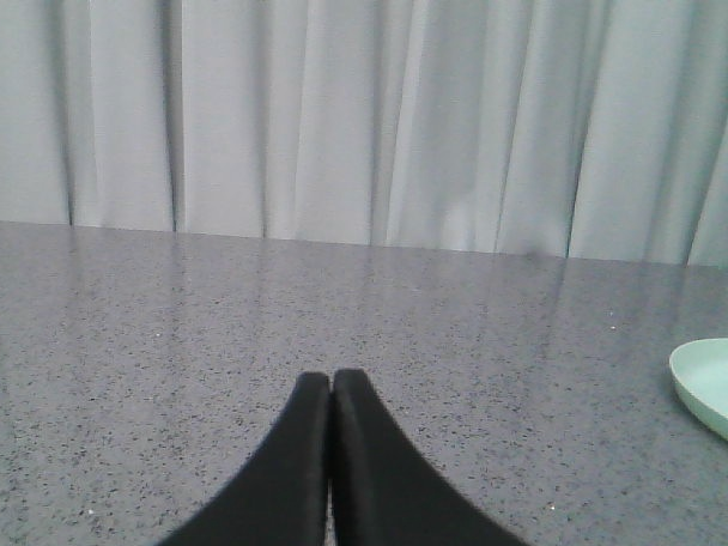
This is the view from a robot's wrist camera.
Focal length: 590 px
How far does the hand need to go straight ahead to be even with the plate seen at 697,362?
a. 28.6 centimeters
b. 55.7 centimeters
a. 28.6 centimeters
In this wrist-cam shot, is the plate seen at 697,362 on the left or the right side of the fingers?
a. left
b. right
b. right
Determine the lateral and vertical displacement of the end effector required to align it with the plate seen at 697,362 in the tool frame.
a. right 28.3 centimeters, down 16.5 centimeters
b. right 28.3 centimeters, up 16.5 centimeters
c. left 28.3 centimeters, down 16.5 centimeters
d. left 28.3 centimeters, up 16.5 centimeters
a. right 28.3 centimeters, down 16.5 centimeters
